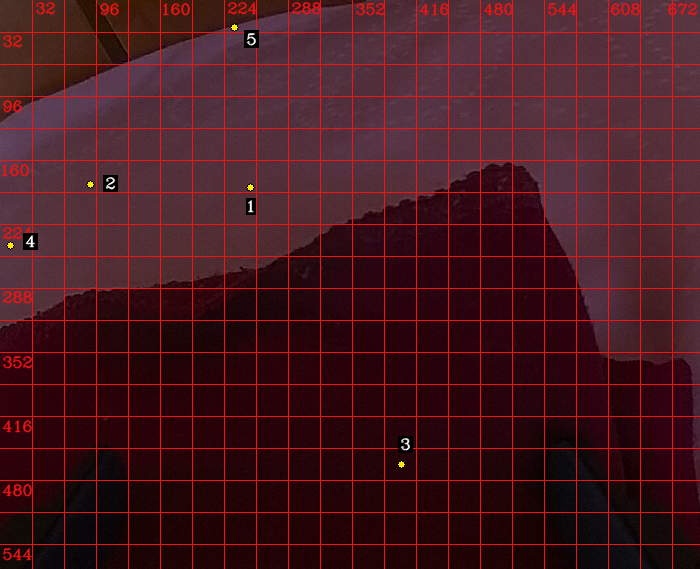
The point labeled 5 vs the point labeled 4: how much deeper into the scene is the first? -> about 6.9 cm
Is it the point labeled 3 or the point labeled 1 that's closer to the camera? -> the point labeled 3
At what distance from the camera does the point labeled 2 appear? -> about 33.1 cm
